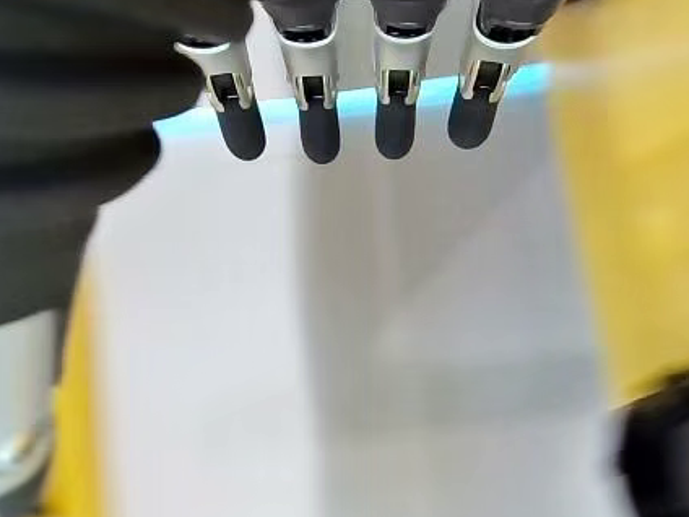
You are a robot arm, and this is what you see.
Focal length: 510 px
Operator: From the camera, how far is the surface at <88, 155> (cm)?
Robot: 7.9 cm.
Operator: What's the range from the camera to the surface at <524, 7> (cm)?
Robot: 9.2 cm.
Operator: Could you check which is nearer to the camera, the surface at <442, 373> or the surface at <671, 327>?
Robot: The surface at <671, 327>.
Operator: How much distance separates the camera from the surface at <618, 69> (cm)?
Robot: 21.8 cm.
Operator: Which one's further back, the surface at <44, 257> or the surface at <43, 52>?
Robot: The surface at <44, 257>.
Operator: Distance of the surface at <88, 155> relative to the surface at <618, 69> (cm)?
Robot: 22.2 cm.
